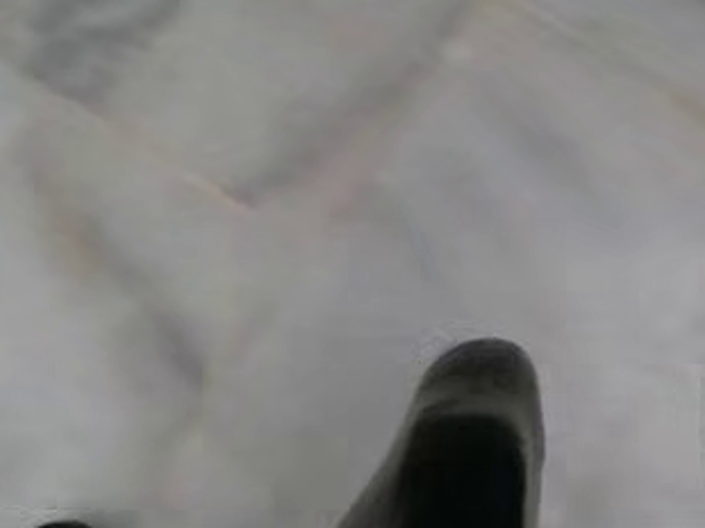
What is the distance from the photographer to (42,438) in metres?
0.690

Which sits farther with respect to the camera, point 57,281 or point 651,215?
point 57,281

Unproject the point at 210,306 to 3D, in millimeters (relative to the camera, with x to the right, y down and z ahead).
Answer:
(-100, 32, 689)

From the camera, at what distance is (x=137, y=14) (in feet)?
2.586

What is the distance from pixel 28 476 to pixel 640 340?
44.2 centimetres

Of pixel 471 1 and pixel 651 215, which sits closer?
pixel 651 215

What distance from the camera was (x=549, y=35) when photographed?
0.693m

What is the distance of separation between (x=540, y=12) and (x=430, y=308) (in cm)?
24.7

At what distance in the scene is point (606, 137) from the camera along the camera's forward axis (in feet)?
2.142

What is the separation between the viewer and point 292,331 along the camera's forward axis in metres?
0.669

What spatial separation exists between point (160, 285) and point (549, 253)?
0.286 metres

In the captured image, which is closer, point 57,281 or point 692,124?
point 692,124

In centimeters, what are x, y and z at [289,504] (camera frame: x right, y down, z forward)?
(-4.1, 16.4, 63.2)

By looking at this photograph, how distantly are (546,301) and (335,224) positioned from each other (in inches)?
6.50

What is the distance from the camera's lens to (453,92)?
69.2cm

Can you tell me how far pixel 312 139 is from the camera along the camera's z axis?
70.6 cm

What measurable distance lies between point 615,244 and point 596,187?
4.4 centimetres

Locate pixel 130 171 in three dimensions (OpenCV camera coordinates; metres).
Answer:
(-0.165, -0.069, 0.738)

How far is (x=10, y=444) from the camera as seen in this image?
69.4cm

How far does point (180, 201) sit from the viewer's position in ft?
2.360

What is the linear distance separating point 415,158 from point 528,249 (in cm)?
11.0
